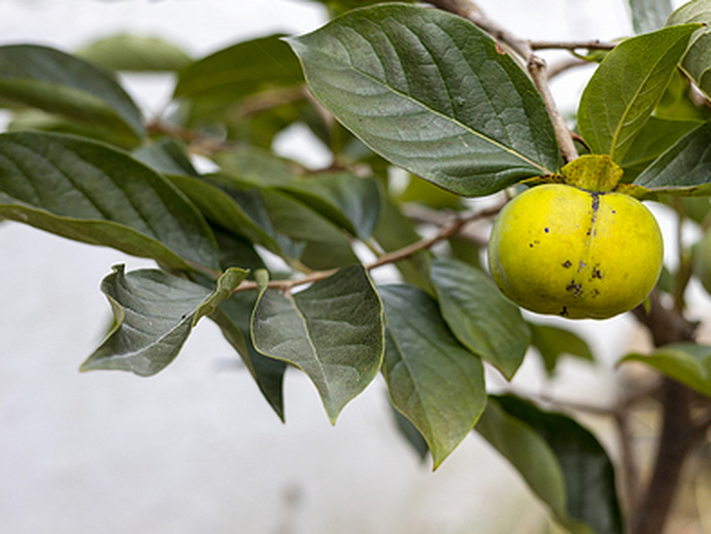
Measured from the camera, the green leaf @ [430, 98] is 0.314 m away.
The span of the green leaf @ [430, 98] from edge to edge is 0.057 m.
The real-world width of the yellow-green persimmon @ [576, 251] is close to 0.058 m.
